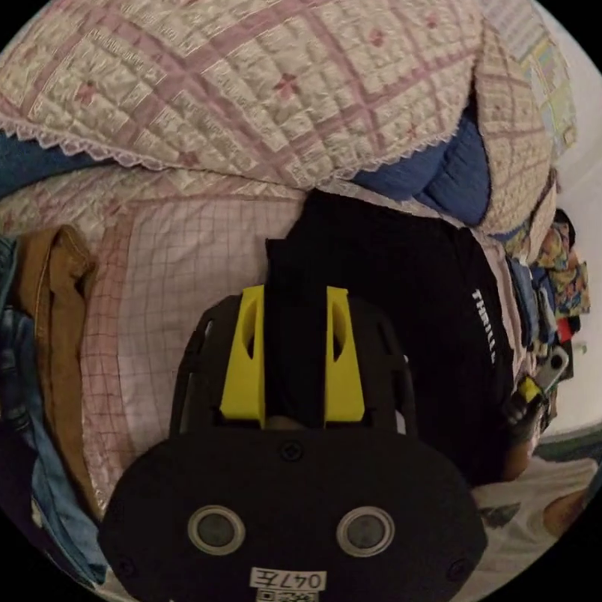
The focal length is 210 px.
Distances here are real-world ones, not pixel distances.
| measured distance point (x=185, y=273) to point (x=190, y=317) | 6.7 cm |
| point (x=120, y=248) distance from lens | 24.1 cm |
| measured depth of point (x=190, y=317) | 26.1 cm |
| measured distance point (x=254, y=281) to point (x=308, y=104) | 30.8 cm |
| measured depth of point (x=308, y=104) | 25.0 cm |
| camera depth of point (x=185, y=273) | 27.6 cm |
